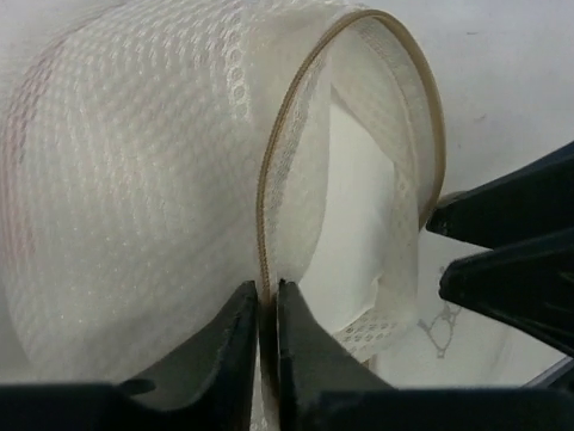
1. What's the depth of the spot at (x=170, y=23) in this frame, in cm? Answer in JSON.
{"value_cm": 14}
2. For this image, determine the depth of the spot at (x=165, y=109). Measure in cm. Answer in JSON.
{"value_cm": 14}
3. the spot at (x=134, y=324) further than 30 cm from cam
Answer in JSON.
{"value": false}
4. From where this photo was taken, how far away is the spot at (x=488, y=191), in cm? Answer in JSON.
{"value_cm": 19}
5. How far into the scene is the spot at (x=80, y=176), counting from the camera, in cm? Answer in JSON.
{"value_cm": 15}
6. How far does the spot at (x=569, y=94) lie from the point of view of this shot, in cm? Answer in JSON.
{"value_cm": 37}
